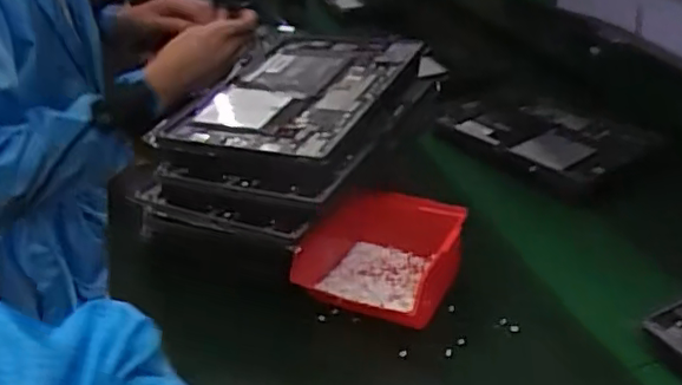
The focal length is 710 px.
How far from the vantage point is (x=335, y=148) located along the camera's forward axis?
571 mm

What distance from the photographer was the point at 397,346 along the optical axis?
593 mm

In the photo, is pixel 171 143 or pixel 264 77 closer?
pixel 171 143

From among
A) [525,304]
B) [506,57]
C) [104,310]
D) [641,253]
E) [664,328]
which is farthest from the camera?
[506,57]

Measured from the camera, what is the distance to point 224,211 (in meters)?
0.604

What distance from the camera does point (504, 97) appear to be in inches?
38.30

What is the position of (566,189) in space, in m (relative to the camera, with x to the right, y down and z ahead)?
(0.262, -0.003, 0.819)

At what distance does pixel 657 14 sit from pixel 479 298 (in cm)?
51.6

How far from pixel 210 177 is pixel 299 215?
99 mm

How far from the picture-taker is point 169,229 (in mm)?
691

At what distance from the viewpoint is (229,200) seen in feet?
1.957

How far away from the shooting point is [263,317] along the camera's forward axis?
0.646 metres

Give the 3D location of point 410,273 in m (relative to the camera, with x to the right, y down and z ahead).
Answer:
(0.065, 0.076, 0.667)

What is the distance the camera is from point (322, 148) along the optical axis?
1.868 ft

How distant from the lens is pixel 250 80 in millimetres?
726

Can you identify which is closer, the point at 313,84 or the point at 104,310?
the point at 104,310

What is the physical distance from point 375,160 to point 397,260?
100mm

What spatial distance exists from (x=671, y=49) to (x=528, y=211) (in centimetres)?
31.0

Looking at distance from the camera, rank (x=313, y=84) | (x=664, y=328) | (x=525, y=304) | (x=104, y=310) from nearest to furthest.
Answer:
(x=104, y=310)
(x=664, y=328)
(x=525, y=304)
(x=313, y=84)

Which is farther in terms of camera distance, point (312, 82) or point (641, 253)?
point (641, 253)

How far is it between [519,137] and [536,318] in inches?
12.55

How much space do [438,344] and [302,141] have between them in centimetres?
20.6

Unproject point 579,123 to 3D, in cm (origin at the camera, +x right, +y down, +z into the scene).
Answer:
(30.9, -8.9, 91.4)
